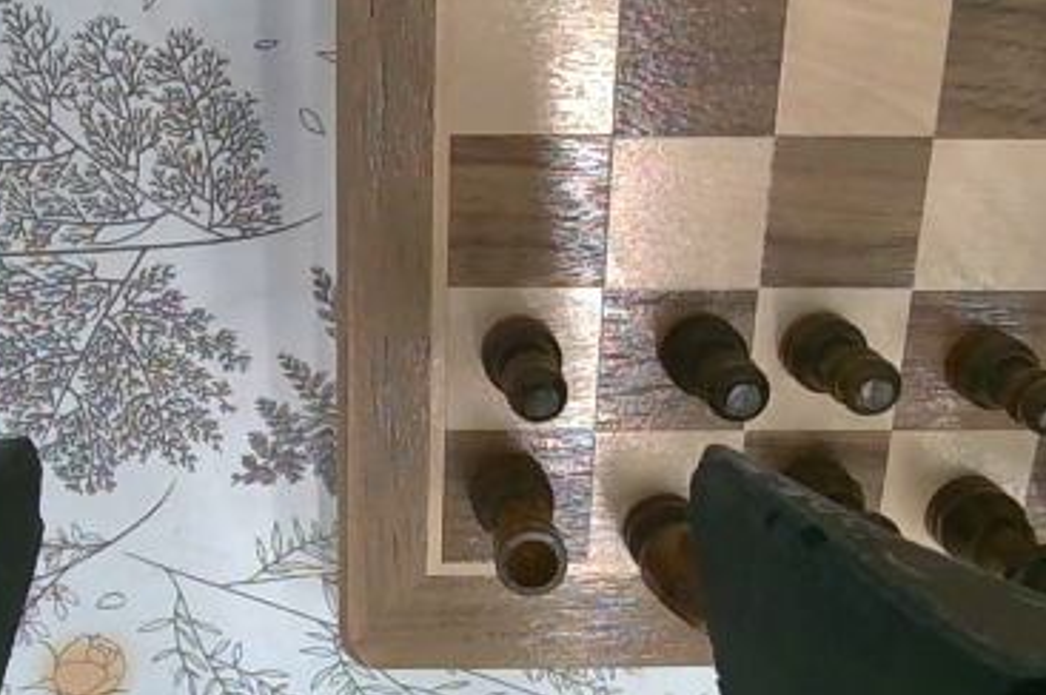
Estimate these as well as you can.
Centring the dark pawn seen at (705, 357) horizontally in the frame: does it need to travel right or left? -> left
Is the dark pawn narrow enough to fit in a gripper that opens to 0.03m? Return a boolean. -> true
